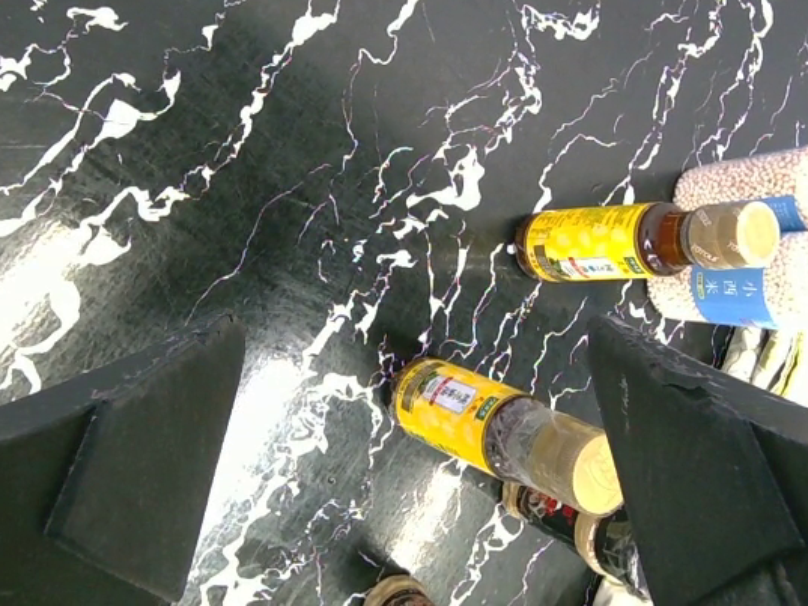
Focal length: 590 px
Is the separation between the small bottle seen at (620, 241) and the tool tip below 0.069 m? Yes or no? No.
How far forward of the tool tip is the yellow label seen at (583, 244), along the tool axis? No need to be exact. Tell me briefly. Around 0.12 m forward.
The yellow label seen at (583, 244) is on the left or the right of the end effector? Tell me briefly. I'd say right.
